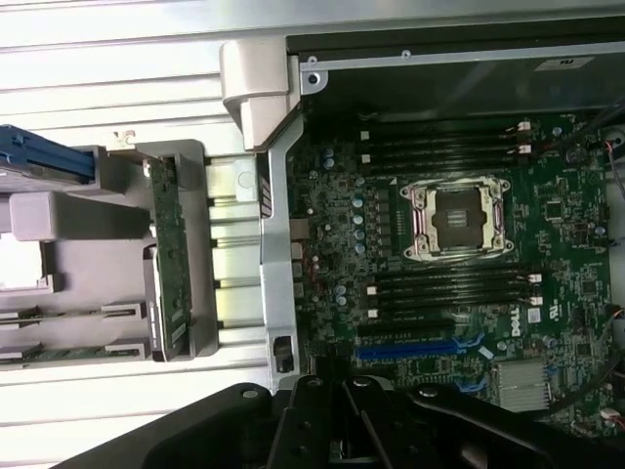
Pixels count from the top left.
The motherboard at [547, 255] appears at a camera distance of 36cm.
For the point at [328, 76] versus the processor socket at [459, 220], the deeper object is the processor socket at [459, 220].
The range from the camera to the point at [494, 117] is 35cm.
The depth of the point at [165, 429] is 8cm.
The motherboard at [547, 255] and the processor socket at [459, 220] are 9cm apart.
